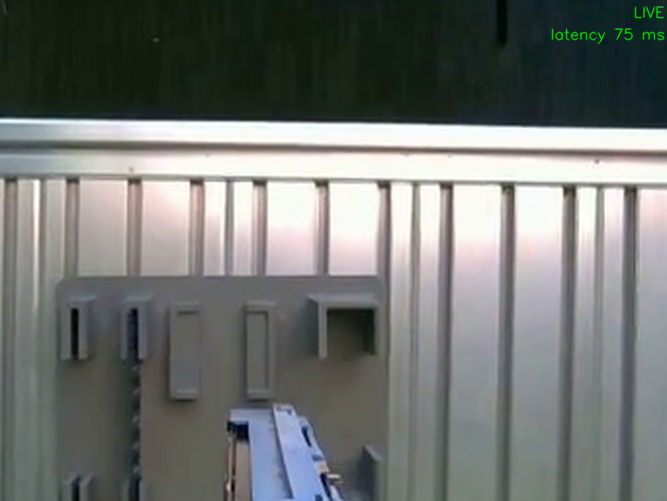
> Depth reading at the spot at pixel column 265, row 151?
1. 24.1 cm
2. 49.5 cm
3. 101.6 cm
2.
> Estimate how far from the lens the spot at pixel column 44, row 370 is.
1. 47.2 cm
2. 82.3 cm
1.
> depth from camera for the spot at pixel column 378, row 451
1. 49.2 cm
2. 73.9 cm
1.
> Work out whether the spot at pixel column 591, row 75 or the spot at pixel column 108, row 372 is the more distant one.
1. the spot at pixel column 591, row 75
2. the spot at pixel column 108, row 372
1.
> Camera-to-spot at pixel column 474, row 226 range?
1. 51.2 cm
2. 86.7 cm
1.
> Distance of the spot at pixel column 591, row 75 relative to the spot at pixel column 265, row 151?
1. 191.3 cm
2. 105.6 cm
2.
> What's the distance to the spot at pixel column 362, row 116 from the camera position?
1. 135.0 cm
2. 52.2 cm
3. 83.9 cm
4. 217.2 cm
1.
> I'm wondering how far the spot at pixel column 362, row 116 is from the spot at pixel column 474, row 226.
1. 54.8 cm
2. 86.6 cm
2.
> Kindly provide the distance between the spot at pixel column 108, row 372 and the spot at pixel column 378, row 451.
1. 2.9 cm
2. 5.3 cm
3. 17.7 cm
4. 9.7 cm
3.
